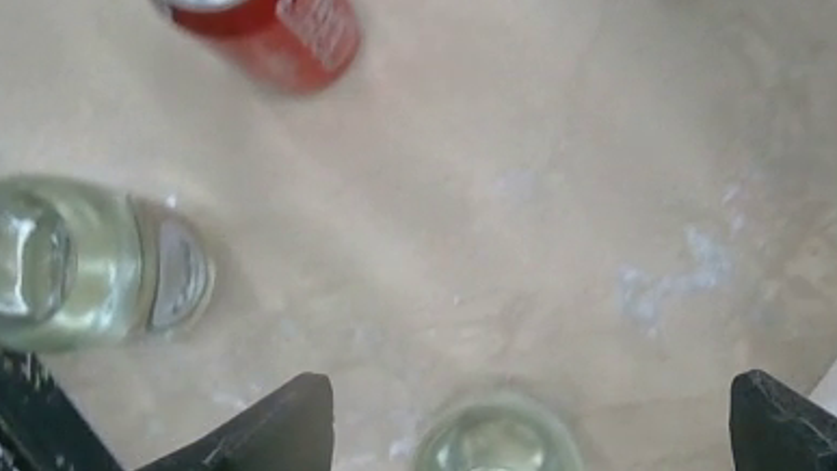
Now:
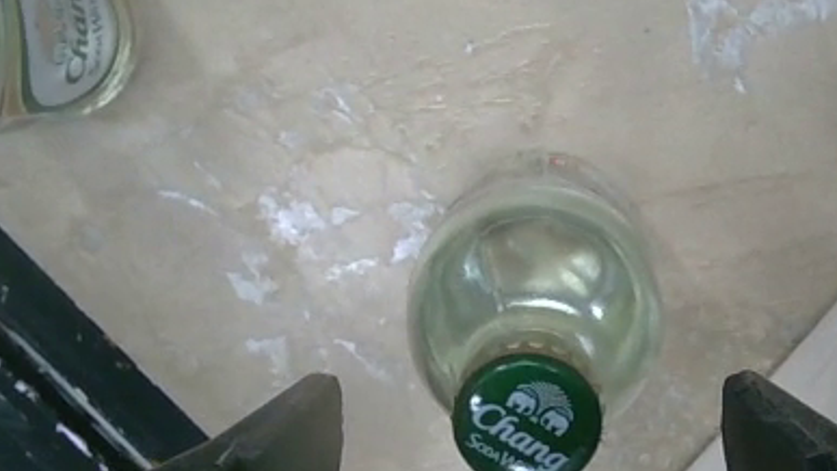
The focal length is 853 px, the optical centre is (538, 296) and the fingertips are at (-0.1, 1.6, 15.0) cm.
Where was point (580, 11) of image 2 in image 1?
[537, 276]
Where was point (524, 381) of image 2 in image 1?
out of view
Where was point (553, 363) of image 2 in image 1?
out of view
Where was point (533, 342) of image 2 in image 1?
out of view
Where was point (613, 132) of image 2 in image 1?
[559, 363]
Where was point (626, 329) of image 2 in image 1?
out of view
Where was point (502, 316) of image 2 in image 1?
out of view
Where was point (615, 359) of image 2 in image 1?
out of view
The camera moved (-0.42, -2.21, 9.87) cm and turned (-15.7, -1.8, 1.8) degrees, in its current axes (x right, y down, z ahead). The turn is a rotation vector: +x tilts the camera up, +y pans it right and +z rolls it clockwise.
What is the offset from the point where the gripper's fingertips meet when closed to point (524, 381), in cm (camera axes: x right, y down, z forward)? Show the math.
In image 1: out of view, so can't triangulate
Depth by eye ≈ 14.9 cm
Right of the camera = (x - centre x) · depth / focal length = (524 - 538) · 14.9 / 853 = -0.2 cm
Down from the camera = (y - centre y) · depth / focal length = (381 - 296) · 14.9 / 853 = 1.5 cm
From the fingertips = (right, down, depth) - fingertips = (-0.2, 1.5, 14.9) - (-0.1, 1.6, 15.0) = (-0.1, -0.1, -0.1) cm
Between the fingers? yes
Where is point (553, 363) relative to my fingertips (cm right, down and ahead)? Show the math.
In image 1: out of view, so can't triangulate
Depth by eye ≈ 14.9 cm
Right of the camera = (x - centre x) · depth / focal length = (553 - 538) · 14.9 / 853 = 0.3 cm
Down from the camera = (y - centre y) · depth / focal length = (363 - 296) · 14.9 / 853 = 1.2 cm
From the fingertips = (right, down, depth) - fingertips = (0.3, 1.2, 14.9) - (-0.1, 1.6, 15.0) = (0.4, -0.4, -0.1) cm
Between the fingers? yes
